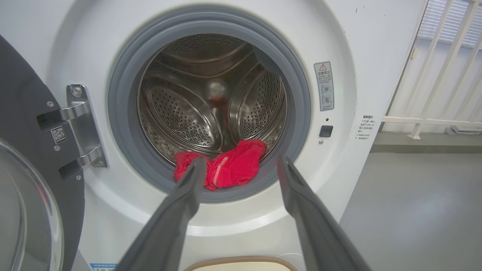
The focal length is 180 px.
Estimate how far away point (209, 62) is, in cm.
58.1
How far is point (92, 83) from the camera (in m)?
0.256
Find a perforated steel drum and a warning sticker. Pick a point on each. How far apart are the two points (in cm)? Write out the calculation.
Perforated steel drum: pixel (180, 113), depth ≈ 65.9 cm
Warning sticker: pixel (324, 86), depth ≈ 29.7 cm
Offset in the image plane ≈ 35.5 cm
Depth offset = 65.9 - 29.7 = 36.2 cm
Straight-line distance = √(offset in the image plane² + depth offset²) = √(35.5² + 36.2²) = 50.7 cm
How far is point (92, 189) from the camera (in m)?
0.312
